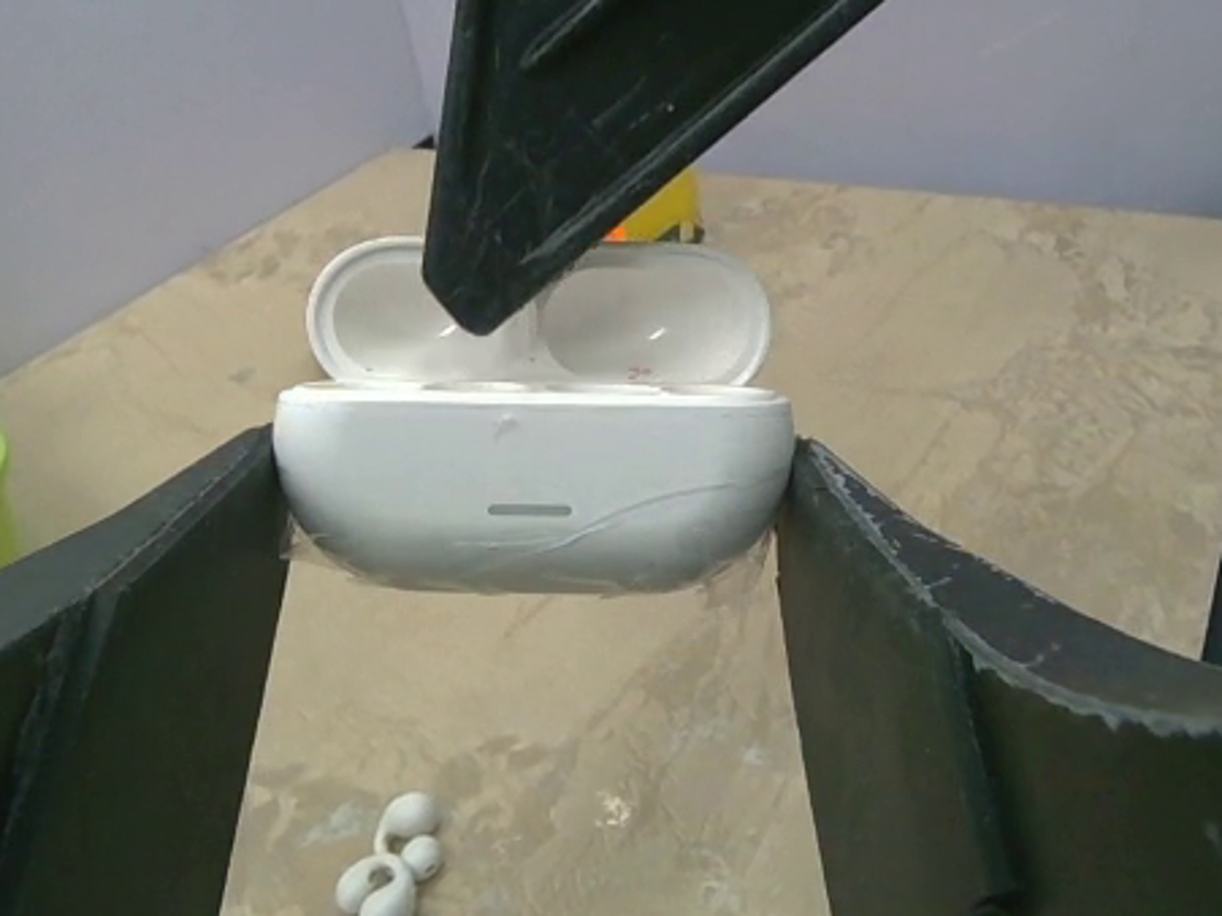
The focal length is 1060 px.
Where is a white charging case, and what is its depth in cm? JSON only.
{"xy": [589, 448], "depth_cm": 12.8}
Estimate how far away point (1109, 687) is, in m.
0.071
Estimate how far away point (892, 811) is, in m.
0.095
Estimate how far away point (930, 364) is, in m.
0.539
